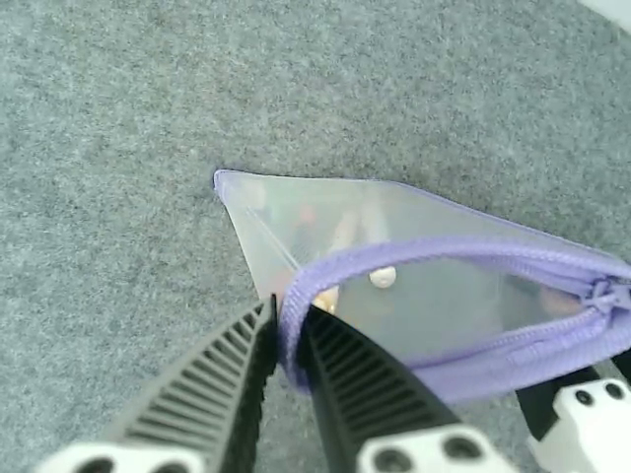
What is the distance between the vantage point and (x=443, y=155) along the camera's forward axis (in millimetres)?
345

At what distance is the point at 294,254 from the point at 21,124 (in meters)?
0.194

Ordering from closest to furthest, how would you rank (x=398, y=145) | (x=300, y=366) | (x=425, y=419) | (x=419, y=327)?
1. (x=425, y=419)
2. (x=300, y=366)
3. (x=419, y=327)
4. (x=398, y=145)

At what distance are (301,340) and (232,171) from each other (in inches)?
8.30

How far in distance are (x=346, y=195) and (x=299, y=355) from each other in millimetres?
216

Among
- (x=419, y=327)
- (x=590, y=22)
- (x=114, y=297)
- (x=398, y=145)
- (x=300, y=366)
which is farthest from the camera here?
(x=590, y=22)

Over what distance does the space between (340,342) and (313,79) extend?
0.263 meters

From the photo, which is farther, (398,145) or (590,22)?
(590,22)

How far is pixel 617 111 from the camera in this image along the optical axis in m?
0.385

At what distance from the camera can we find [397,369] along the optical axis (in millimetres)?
98

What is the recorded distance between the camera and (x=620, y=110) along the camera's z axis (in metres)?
0.386

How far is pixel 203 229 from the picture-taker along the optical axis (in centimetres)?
30.1

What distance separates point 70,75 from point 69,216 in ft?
0.309

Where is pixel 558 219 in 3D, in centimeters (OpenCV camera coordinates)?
(19.6, -1.4, 36.0)

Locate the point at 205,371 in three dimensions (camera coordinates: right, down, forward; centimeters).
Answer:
(-2.3, 2.9, 9.6)

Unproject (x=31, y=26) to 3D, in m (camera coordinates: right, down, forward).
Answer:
(-0.187, -0.139, 0.294)

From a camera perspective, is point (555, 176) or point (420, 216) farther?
point (555, 176)

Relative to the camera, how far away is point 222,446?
0.251 ft

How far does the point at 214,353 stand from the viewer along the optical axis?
0.335ft

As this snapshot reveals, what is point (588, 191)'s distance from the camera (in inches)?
14.51

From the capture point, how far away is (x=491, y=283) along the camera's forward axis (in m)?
0.324

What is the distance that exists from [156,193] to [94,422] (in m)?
0.147
